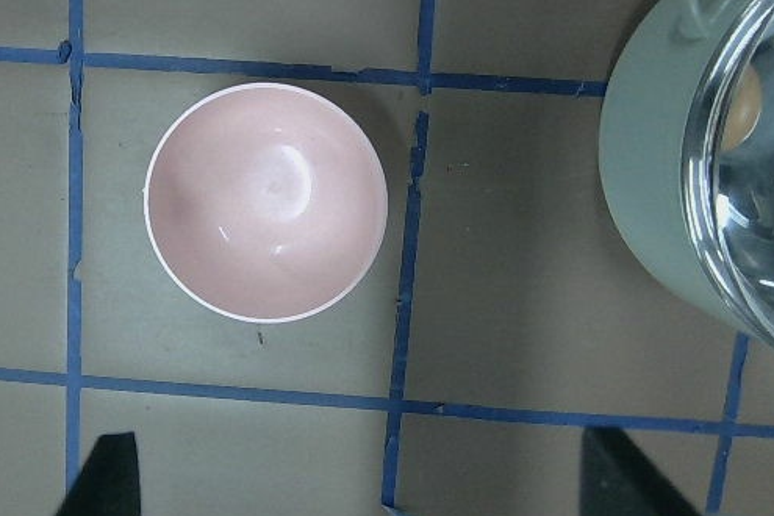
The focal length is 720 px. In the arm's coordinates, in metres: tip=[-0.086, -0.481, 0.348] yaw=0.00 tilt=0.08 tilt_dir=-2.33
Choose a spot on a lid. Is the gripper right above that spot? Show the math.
Lid: at (740, 129)
Where the gripper would land: (343, 195)
Gap right in the picture ≈ 0.241 m
Gap up in the picture ≈ 0.046 m
Picture right, in the arm's axes = (cos(yaw), sin(yaw)) = (cos(0.00), sin(0.00)) = (1.000, 0.000)
Picture up, in the arm's axes = (-sin(yaw), cos(yaw)) = (0.000, 1.000)
Move = gap right × picture right + gap up × picture up = 0.241 × (1.000, 0.000) + 0.046 × (0.000, 1.000) = (0.241, 0.046) m
Target = tip + move = (-0.086, -0.481) + (0.241, 0.046) = (0.155, -0.435) m
Distance to move = √(0.241² + 0.046²) = 0.245 m
Lined up (within 0.02 m)? 0.245 ≥ 0.02, so no
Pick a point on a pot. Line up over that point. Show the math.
Pot: at (698, 105)
Where the gripper would land: (343, 195)
Gap right in the picture ≈ 0.178 m
Gap up in the picture ≈ 0.064 m
Picture right, in the arm's axes = (cos(yaw), sin(yaw)) = (cos(0.00), sin(0.00)) = (1.000, 0.000)
Picture up, in the arm's axes = (-sin(yaw), cos(yaw)) = (0.000, 1.000)
Move = gap right × picture right + gap up × picture up = 0.178 × (1.000, 0.000) + 0.064 × (0.000, 1.000) = (0.178, 0.064) m
Target = tip + move = (-0.086, -0.481) + (0.178, 0.064) = (0.092, -0.417) m
Distance to move = √(0.178² + 0.064²) = 0.189 m
Already lined up (within 0.02 m)? 0.189 ≥ 0.02, so no
